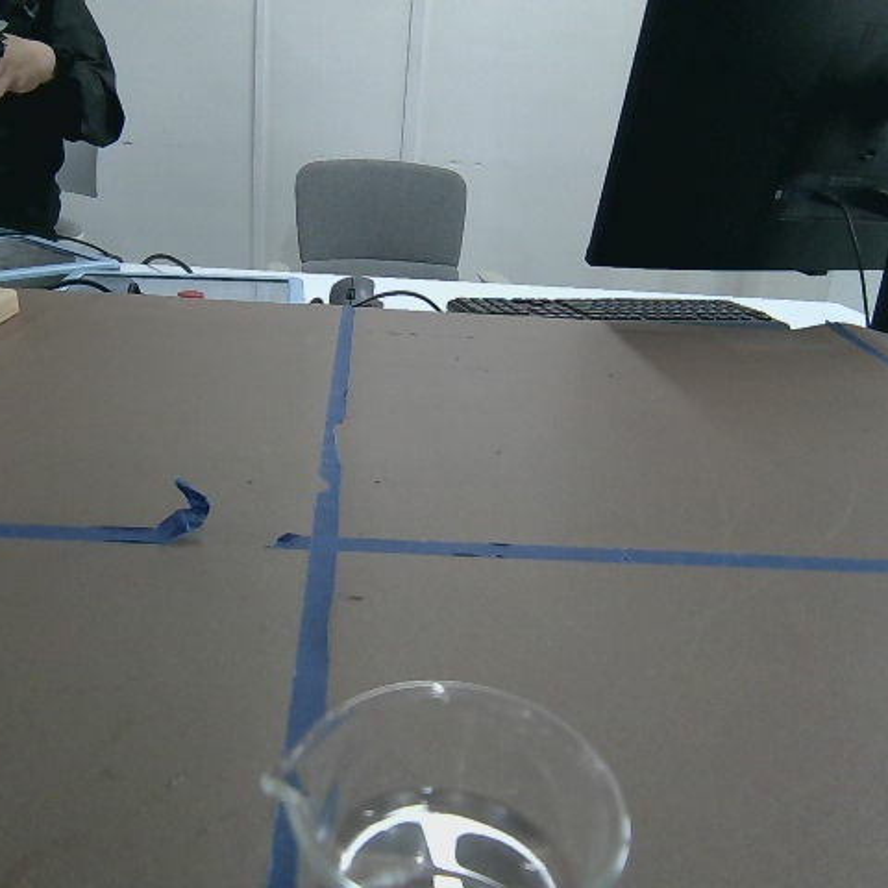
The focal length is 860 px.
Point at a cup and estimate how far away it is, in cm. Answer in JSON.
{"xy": [428, 785], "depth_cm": 20.8}
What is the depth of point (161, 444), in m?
0.402
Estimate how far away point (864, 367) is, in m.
0.619
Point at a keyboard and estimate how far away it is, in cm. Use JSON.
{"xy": [600, 306], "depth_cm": 117.6}
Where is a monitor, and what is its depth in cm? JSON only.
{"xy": [794, 130], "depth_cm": 74.9}
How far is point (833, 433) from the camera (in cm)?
47.9
